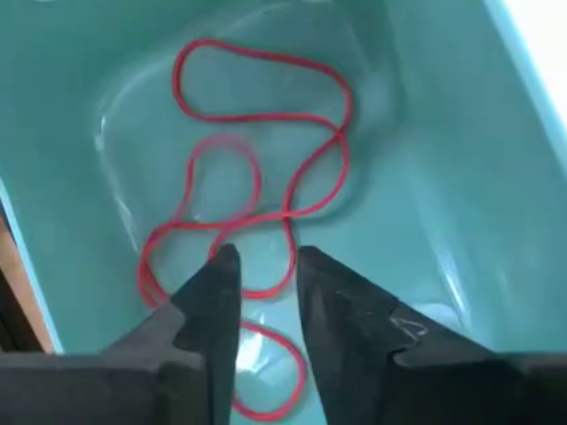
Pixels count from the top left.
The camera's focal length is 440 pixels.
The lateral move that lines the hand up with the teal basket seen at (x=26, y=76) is 8 centimetres to the left.
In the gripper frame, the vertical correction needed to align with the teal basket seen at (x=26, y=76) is 4 centimetres up.
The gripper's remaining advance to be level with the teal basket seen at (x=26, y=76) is 5 centimetres.
